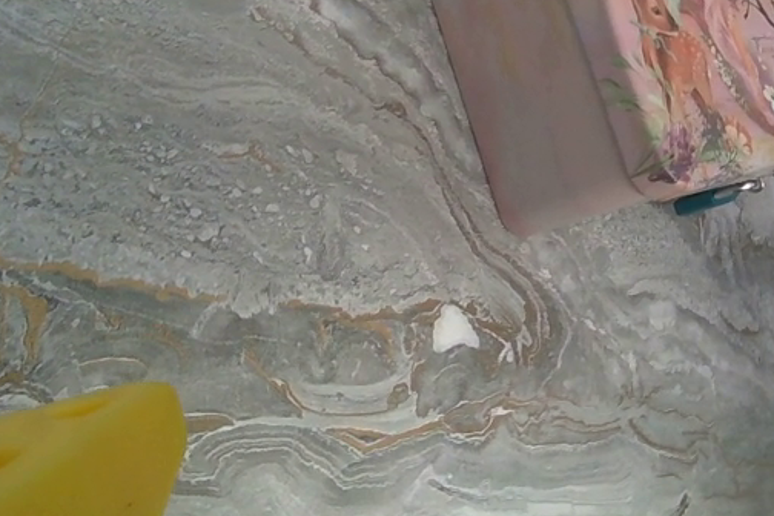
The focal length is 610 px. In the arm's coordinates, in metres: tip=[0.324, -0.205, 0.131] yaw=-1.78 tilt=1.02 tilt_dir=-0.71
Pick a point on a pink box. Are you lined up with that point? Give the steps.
Pink box: at (650, 5)
Going straight down, the gripper lands at: (242, 429)
Gap right in the picture ≈ 0.097 m
Gap up in the picture ≈ 0.144 m
Picture right, in the arm's axes = (cos(yaw), sin(yaw)) = (cos(-1.78), sin(-1.78)) = (-0.208, -0.978)
Picture up, in the arm's axes = (-sin(yaw), cos(yaw)) = (0.978, -0.208)
Move = gap right * picture right + gap up * picture up = 0.097 * (-0.208, -0.978) + 0.144 * (0.978, -0.208) = (0.121, -0.125) m
New position = tip + move = (0.324, -0.205) + (0.121, -0.125) = (0.445, -0.330) m
Distance to move = sqrt(0.121^2 + (-0.125)^2) = 0.174 m
Lined up (within 0.02 m)? 0.174 >= 0.02, so no
